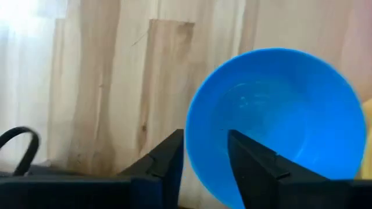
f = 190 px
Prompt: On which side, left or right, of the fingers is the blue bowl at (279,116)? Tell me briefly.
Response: Aligning the TCP with the blue bowl at (279,116) requires a shift to the right.

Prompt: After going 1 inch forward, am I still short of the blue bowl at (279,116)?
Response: yes

